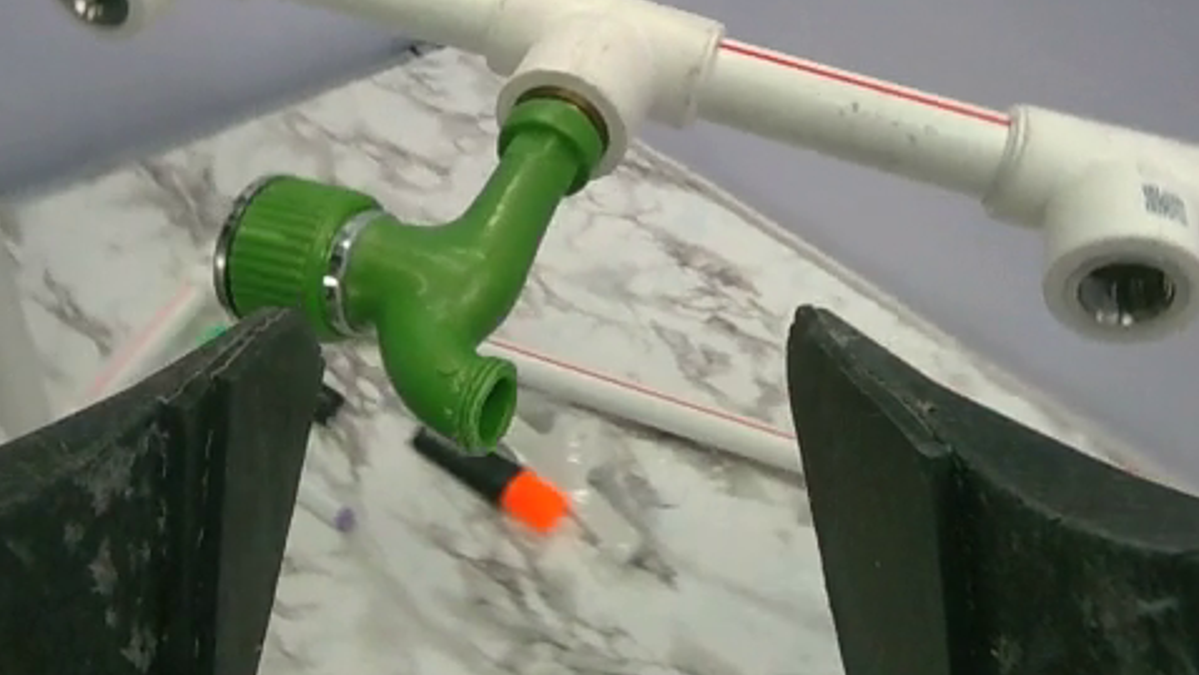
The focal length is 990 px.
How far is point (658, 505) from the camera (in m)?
0.62
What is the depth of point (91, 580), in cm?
8.4
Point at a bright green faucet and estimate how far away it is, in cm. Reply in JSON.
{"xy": [307, 244], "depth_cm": 21.6}
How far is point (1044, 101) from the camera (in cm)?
67.0
